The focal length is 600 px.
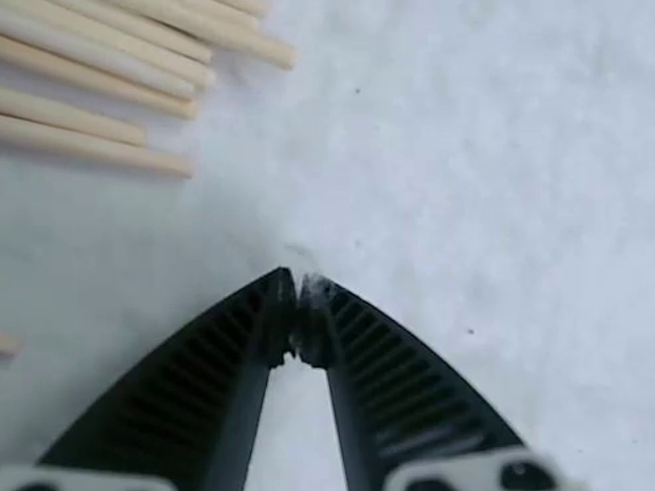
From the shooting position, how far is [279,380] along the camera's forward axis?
0.467 ft

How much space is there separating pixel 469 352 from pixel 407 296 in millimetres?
21

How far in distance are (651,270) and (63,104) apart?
153 millimetres

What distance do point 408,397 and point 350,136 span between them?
7.3 cm

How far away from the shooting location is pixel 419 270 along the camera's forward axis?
0.491ft

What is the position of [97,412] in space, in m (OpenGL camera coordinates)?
(-0.035, -0.026, -0.094)

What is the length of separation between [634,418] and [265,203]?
0.368 feet

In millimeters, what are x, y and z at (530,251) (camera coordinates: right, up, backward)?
(53, -2, -155)

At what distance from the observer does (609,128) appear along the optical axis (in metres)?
0.160

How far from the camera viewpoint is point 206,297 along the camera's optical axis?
14.1cm

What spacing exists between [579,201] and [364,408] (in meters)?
0.096

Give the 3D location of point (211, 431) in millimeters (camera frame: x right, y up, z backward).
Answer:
(-17, -28, -90)

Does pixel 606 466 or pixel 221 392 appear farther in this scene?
pixel 606 466

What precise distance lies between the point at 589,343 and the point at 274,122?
0.326 ft

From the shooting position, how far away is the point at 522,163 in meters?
0.155

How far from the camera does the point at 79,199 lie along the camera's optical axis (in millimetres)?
137

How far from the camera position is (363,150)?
14.8 centimetres

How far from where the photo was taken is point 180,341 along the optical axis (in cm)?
11.0

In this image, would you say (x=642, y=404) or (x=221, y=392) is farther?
(x=642, y=404)

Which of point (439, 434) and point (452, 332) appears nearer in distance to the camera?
point (439, 434)

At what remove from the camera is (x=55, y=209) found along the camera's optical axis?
0.136 m
